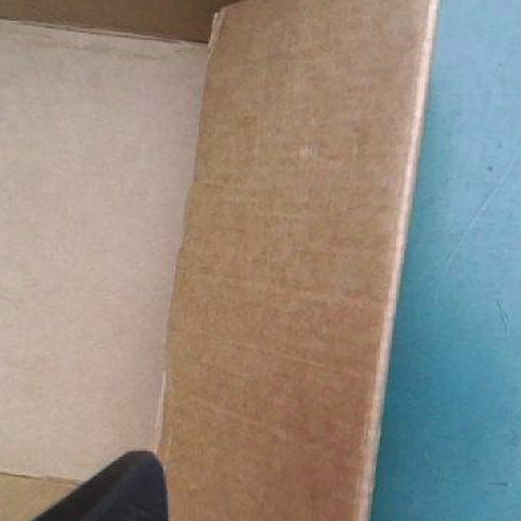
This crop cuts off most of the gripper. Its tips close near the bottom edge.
The camera sees the box seen at (153, 221) at a depth of 289 millimetres.
Compared with the jaws, the box seen at (153, 221) is off to the left.
